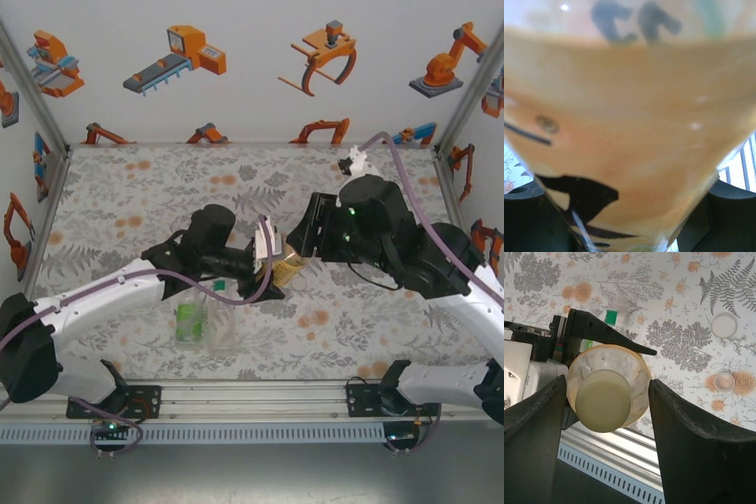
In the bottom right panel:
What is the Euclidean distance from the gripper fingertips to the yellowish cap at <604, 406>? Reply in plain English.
The distance from the fingertips to the yellowish cap at <604, 406> is 23 mm.
